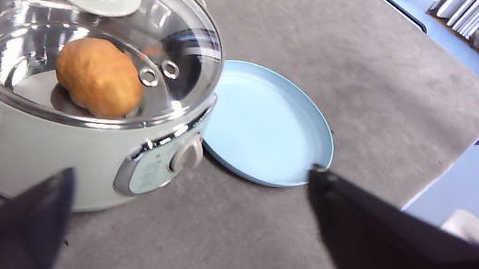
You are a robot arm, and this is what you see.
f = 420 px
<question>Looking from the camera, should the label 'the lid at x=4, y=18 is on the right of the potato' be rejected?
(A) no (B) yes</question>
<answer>B</answer>
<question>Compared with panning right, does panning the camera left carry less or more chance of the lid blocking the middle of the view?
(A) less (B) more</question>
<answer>B</answer>
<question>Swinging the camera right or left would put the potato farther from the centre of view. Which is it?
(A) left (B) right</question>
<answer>B</answer>
